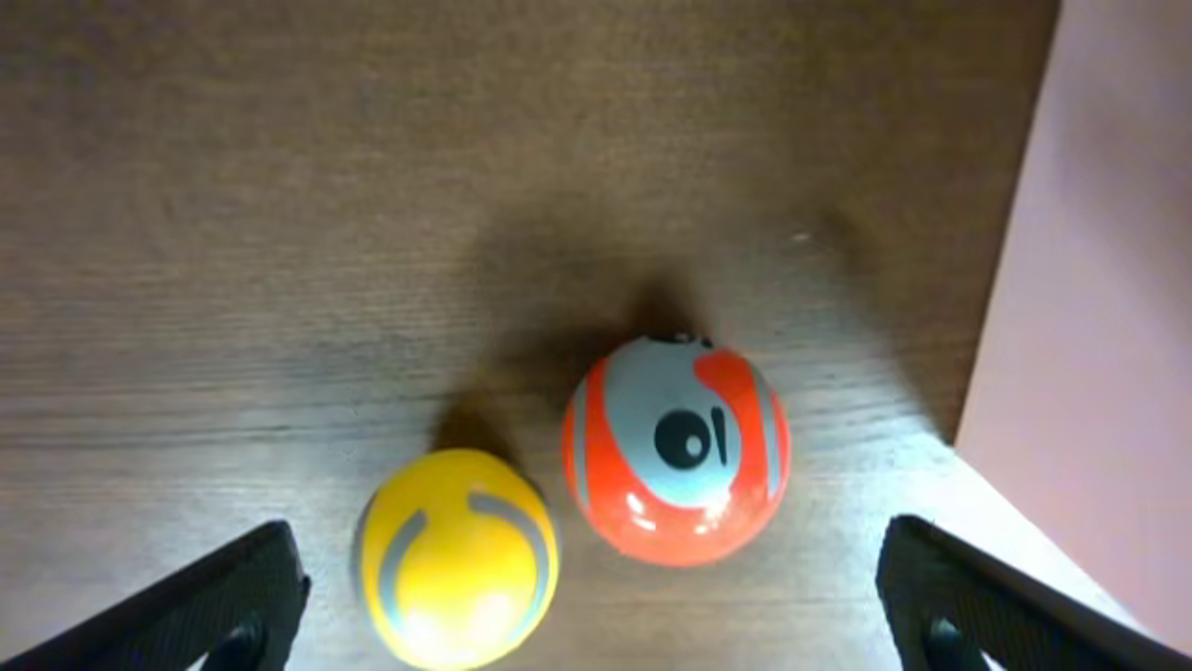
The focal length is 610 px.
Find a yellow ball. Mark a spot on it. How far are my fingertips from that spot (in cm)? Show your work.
Where the fingertips would meet: pixel (591, 551), depth ≈ 9.5 cm
Yellow ball: pixel (457, 550), depth ≈ 15.6 cm
Forward = object depth - fingertip depth = 15.6 - 9.5 = 6.1 cm
Right of the fingertips ≈ -3.5 cm
Down from the fingertips ≈ 2.1 cm
Distance = √(forward² + right² + down²) = √(6.1² + (-3.5)² + 2.1²) = 7.3 cm
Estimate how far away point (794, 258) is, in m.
0.18
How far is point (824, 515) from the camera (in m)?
0.21
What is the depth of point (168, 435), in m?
0.20
